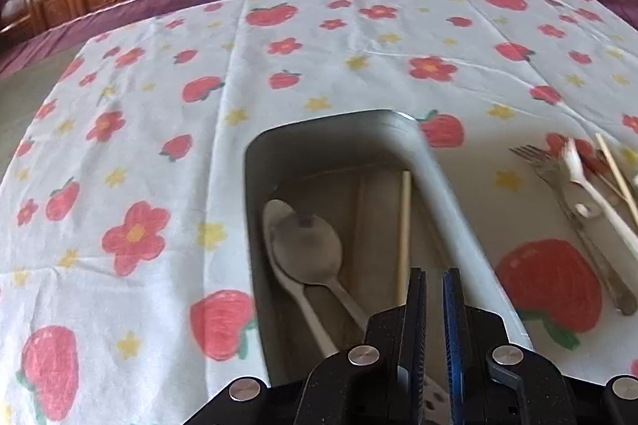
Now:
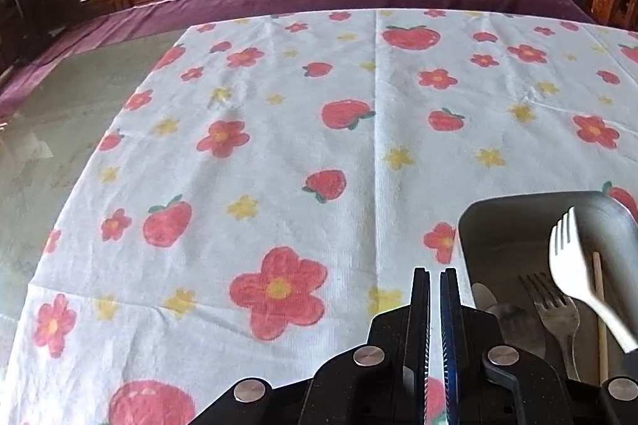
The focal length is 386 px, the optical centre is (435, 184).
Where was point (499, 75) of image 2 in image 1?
[343, 35]
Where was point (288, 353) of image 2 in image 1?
[138, 283]
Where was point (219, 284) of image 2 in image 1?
[96, 239]
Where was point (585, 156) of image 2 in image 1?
[414, 91]
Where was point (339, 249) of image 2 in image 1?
[180, 196]
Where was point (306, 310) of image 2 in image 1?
[152, 247]
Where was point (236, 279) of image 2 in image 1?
[107, 232]
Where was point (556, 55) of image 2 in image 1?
[408, 9]
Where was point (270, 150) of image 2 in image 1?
[140, 129]
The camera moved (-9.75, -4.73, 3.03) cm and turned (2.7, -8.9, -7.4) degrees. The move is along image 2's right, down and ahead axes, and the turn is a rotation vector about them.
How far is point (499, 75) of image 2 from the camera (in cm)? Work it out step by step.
Match in image 1: (343, 35)
Lens distortion: too large to triangulate
Depth ≈ 44.6 cm
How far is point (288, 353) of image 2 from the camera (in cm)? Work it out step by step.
Match in image 1: (138, 283)
Lens distortion: too large to triangulate
Depth ≈ 20.7 cm
